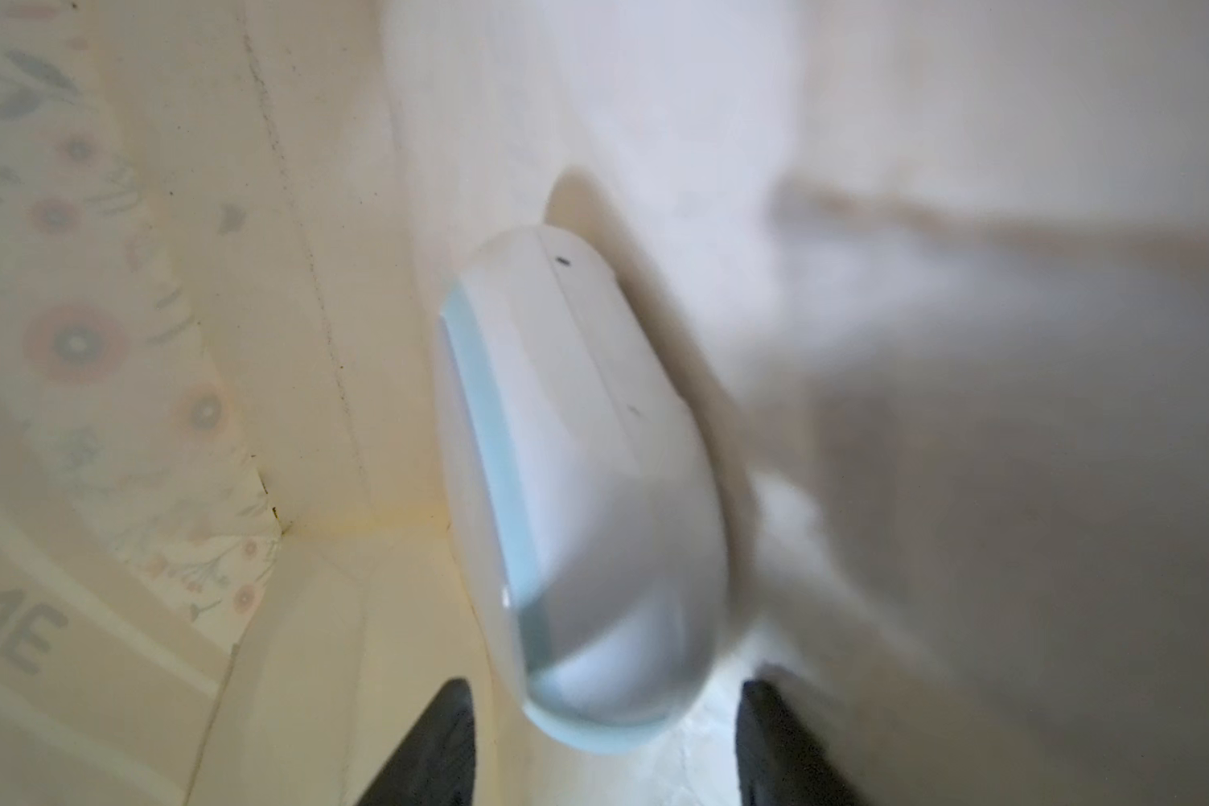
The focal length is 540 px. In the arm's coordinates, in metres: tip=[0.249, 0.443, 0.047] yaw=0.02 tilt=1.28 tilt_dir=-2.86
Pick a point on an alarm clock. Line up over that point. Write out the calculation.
Alarm clock: at (584, 479)
Going straight down, the gripper lands at: (749, 667)
Offset right in the picture ≈ -0.014 m
Offset up in the picture ≈ 0.042 m
Picture right, in the arm's axes = (cos(yaw), sin(yaw)) = (cos(0.02), sin(0.02)) = (1.000, 0.020)
Picture up, in the arm's axes = (-sin(yaw), cos(yaw)) = (-0.020, 1.000)
Move = offset right × picture right + offset up × picture up = -0.014 × (1.000, 0.020) + 0.042 × (-0.020, 1.000) = (-0.015, 0.042) m
Goal = tip + move = (0.249, 0.443) + (-0.015, 0.042) = (0.234, 0.485) m
Distance to move = √((-0.015)² + 0.042²) = 0.045 m
Lined up before the move (within 0.02 m)? 0.045 ≥ 0.02, so no
